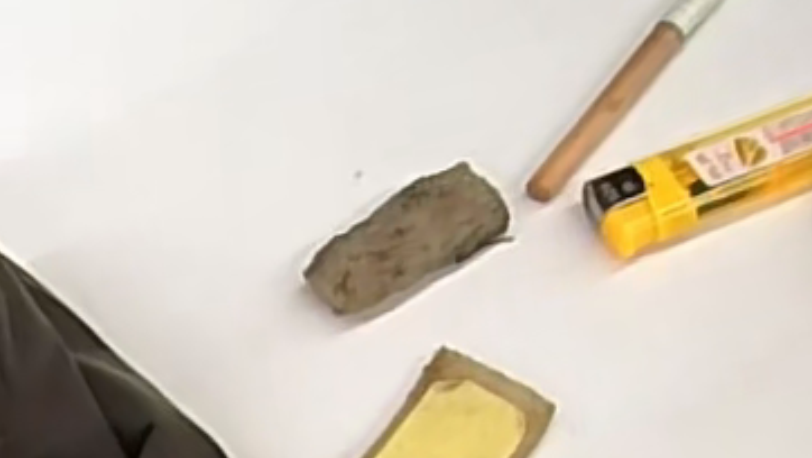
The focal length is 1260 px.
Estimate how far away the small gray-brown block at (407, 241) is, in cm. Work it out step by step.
Edge pixels: (313, 297), (497, 188)
Physical size ≈ 5.4 cm
Size in the image = sqrt((497 - 313)^2 + (297 - 188)^2) = 214 px
Depth = focal length * physical size / size in the image = 1260 * 5.4 / 214 = 31.8 cm
